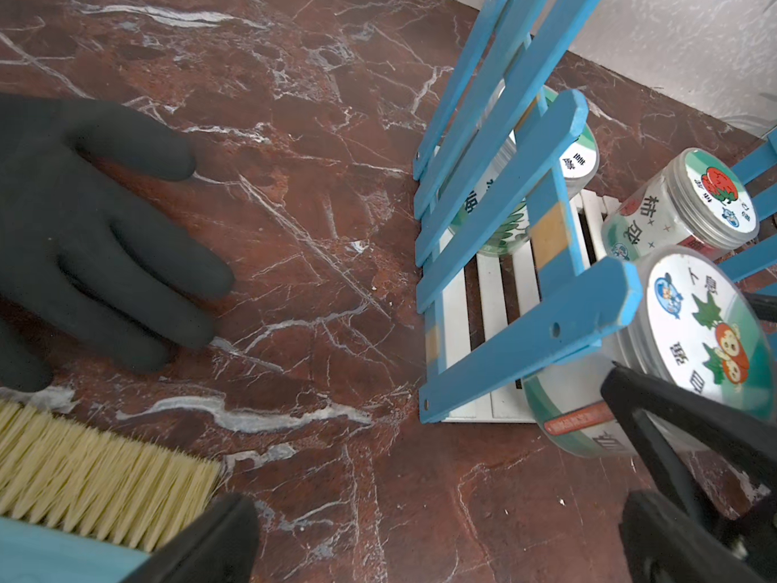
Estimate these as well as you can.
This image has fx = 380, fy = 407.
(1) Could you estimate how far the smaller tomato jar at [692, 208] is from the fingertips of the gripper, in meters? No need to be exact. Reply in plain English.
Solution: The separation between the fingertips and the smaller tomato jar at [692, 208] measures 0.29 meters.
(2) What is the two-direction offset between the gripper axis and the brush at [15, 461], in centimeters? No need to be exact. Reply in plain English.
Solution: The alignment correction needed for the brush at [15, 461] in the gripper frame is 18 centimeters to the left and 4 centimeters down.
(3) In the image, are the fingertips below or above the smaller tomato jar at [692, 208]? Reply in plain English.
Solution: In the image, the fingertips are below the smaller tomato jar at [692, 208].
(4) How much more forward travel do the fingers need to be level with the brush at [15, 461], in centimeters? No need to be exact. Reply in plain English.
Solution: The brush at [15, 461] lies ahead of the gripper tips, along the gripper axis, by 5 centimeters.
